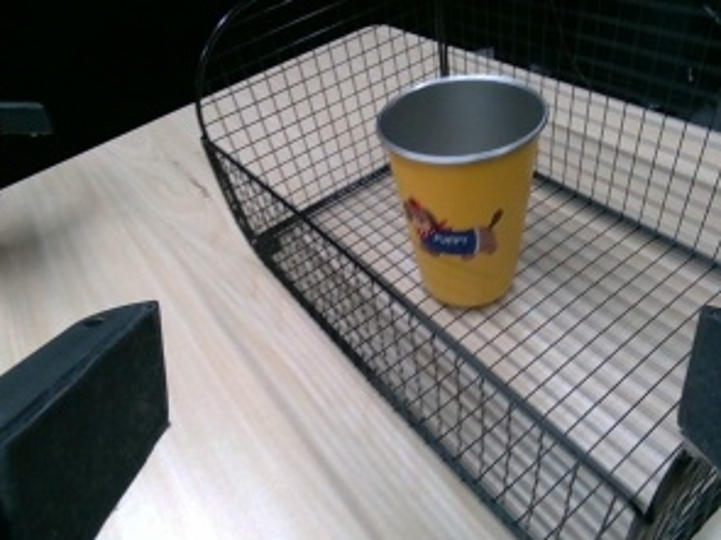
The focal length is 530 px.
Input: Is pixel (81, 470) out past 10 cm from the camera? Return a boolean.
Output: False
Input: I wonder if pixel (174, 335) is further away from the camera than pixel (382, 379). Return a boolean.
Output: True
Input: I'm trying to figure out if pixel (370, 91) or pixel (201, 536) is closer to the camera. Which?
Output: Pixel (201, 536)
